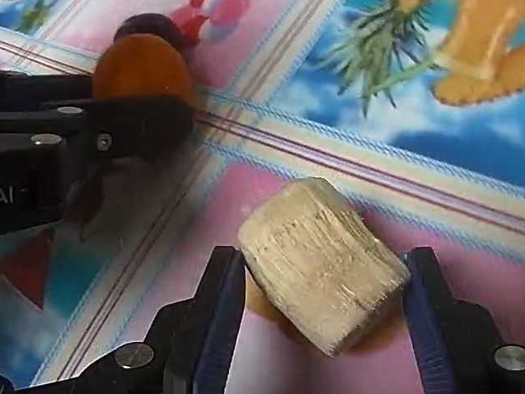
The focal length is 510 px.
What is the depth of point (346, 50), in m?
0.18
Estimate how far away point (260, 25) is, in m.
0.20
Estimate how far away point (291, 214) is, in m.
0.12
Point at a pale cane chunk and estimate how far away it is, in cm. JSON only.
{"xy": [332, 279], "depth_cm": 10.7}
